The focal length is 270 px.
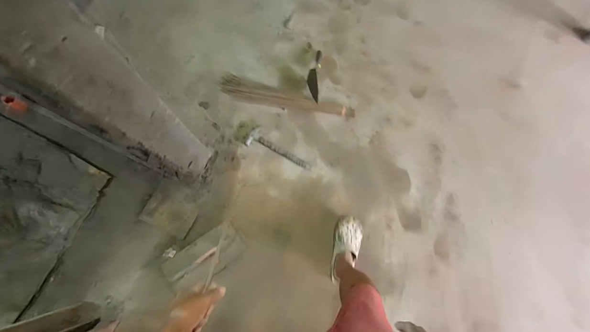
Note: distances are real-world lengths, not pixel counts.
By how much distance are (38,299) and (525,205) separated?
2191mm

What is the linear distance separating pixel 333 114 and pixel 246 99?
446 millimetres

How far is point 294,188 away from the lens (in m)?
1.308

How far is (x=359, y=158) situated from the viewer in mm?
1347

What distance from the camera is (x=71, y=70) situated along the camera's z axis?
50.1 centimetres

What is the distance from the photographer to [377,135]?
137.5cm

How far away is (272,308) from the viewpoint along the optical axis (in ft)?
3.953

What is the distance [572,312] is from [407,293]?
741 mm

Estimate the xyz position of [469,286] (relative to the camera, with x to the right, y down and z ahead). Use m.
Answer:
(0.747, 0.515, 1.166)

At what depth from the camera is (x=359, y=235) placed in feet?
3.847

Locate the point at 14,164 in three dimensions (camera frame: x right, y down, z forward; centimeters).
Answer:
(-128.5, -0.5, 124.5)

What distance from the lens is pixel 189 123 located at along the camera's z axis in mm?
1421

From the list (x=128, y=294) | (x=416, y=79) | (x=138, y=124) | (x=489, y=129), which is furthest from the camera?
(x=416, y=79)

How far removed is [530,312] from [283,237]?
1123 mm

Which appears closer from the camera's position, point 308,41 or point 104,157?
point 104,157

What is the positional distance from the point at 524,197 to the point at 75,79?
167.6cm

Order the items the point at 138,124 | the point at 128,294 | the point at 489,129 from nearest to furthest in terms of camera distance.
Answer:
the point at 138,124
the point at 128,294
the point at 489,129

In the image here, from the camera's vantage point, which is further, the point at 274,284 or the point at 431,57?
the point at 431,57

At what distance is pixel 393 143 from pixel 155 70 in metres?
1.273

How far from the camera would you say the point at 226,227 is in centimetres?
125.2

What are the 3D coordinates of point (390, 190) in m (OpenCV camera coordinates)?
(0.460, 0.118, 1.307)

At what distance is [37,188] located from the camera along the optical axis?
1.239 metres

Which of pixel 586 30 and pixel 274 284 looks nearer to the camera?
pixel 274 284
